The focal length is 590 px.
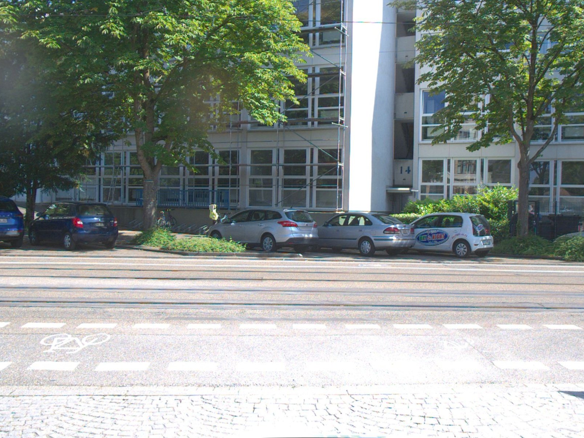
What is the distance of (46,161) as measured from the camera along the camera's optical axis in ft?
77.1

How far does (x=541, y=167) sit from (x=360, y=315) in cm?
3211

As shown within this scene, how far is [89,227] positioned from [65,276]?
662cm

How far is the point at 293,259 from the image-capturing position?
17.8 meters

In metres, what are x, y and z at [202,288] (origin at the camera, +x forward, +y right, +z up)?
(11.02, -1.67, -1.23)

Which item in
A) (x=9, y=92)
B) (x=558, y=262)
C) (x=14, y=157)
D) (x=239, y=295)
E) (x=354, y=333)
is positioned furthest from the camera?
(x=14, y=157)

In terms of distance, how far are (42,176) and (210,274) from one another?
1407 cm

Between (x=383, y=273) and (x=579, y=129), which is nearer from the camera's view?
(x=383, y=273)

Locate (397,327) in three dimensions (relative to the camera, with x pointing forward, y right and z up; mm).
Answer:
(8031, 1441, -1416)

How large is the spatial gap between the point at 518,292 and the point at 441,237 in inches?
349

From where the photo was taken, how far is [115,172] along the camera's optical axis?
34.8 m

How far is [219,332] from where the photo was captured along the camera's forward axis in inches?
296

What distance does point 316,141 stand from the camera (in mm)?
28099

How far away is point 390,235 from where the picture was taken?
18978 mm

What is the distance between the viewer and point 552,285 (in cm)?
1232

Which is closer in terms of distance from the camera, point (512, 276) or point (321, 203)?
point (512, 276)

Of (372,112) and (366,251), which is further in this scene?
(372,112)

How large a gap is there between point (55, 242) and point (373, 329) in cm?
1470

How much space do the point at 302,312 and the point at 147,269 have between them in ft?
21.0

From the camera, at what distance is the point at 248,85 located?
2096 cm

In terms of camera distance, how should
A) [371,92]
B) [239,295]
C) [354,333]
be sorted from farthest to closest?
[371,92] > [239,295] > [354,333]

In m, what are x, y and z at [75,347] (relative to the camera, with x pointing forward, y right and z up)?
(6.86, -2.49, -1.41)

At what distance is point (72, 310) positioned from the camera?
8.81m
